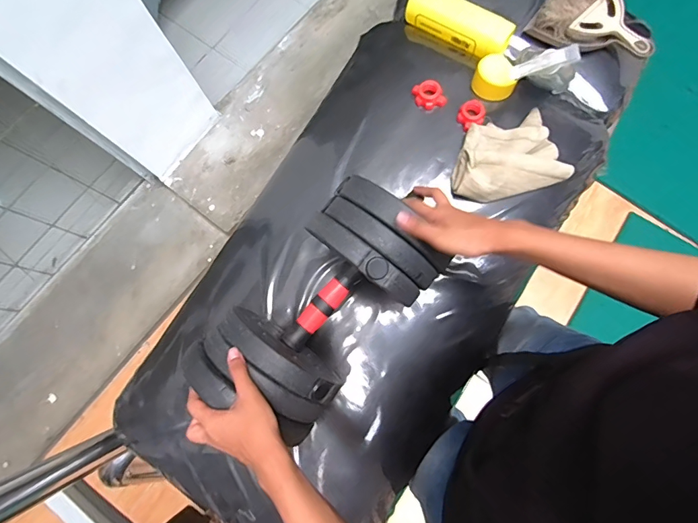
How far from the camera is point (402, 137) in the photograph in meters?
0.677

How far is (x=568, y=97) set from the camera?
0.711 metres

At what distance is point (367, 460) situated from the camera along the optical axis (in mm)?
695

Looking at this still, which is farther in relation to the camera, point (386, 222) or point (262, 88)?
point (262, 88)

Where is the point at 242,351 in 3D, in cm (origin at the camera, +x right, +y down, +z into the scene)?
(-11.9, 10.0, 47.8)

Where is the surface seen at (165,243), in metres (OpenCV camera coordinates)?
(-0.571, -0.059, 1.326)

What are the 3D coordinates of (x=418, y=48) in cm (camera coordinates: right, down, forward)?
(11.9, -36.7, 71.1)

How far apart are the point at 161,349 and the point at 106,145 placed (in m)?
0.681

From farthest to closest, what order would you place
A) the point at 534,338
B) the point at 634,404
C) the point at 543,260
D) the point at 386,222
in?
1. the point at 534,338
2. the point at 386,222
3. the point at 543,260
4. the point at 634,404

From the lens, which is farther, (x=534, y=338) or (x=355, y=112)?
(x=355, y=112)

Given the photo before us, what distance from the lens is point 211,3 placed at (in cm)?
178.4

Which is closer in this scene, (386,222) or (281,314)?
(386,222)

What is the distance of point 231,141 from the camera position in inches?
52.70

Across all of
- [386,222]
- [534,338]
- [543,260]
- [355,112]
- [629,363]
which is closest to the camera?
[629,363]

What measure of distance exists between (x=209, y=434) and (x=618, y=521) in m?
0.371

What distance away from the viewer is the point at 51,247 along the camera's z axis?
53.41 inches

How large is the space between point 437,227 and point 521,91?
391 millimetres

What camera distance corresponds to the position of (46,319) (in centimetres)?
128.1

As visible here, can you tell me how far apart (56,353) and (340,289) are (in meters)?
1.140

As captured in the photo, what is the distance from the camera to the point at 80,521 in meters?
1.140

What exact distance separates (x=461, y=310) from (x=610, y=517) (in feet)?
1.391

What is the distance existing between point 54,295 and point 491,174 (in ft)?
4.317

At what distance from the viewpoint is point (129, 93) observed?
3.424 ft
